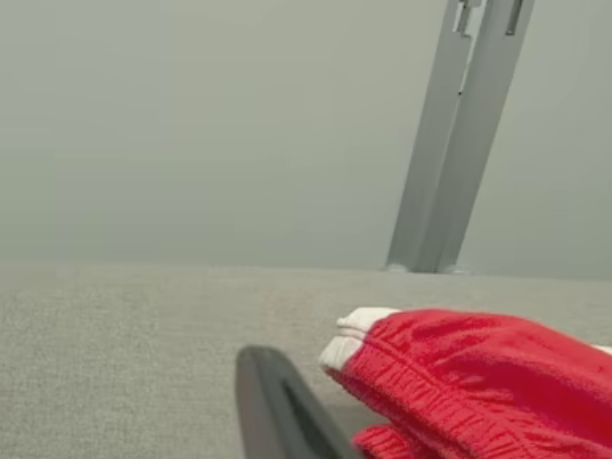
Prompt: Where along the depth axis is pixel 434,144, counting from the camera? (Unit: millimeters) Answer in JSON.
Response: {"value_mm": 827}

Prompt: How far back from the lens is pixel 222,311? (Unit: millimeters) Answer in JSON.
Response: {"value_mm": 429}

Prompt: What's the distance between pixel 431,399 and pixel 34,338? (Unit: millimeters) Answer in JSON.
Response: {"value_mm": 188}

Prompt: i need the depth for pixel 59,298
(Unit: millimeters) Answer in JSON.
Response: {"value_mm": 416}

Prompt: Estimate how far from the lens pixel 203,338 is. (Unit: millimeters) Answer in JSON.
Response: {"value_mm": 396}

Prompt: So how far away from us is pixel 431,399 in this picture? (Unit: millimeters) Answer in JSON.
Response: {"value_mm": 299}

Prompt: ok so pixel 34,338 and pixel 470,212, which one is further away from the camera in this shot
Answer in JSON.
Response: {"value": "pixel 470,212"}

